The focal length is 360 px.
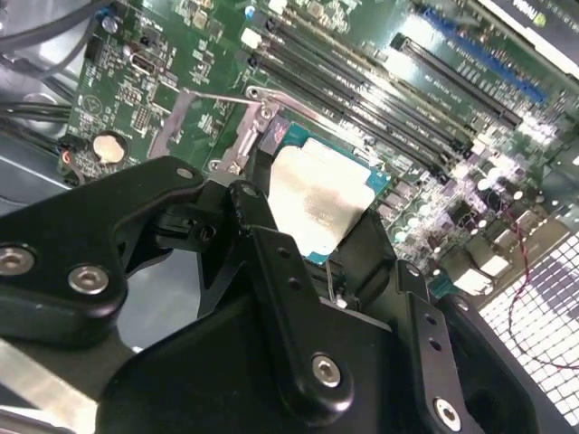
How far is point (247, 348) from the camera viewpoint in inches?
2.71

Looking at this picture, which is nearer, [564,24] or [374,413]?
[374,413]

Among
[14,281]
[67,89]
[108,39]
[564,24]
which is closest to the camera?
[14,281]

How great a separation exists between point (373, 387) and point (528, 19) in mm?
144

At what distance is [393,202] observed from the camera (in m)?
0.248

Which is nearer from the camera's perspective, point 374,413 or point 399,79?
point 374,413

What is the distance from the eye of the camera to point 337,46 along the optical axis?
0.201 meters

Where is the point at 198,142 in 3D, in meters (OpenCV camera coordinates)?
(-0.059, -0.048, 0.235)

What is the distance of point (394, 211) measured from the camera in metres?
0.258

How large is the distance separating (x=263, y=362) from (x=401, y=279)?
0.059 m

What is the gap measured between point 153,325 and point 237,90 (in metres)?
0.219

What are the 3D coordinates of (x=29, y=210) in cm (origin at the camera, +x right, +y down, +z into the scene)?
(-4.9, -0.1, 6.7)

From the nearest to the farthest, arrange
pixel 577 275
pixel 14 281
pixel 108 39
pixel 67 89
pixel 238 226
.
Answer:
1. pixel 14 281
2. pixel 238 226
3. pixel 108 39
4. pixel 67 89
5. pixel 577 275

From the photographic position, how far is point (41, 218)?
0.067 meters

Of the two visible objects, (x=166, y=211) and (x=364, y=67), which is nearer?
(x=166, y=211)

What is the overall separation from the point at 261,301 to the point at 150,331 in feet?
0.936

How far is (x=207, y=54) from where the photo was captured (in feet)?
0.679

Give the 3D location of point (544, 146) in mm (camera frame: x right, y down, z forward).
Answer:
(166, -44, 230)

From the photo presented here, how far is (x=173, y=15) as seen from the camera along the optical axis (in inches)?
7.75

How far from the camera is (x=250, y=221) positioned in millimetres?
95

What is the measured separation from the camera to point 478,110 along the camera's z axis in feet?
0.713

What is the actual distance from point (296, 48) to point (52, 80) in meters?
0.161

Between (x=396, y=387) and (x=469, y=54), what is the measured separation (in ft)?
0.648
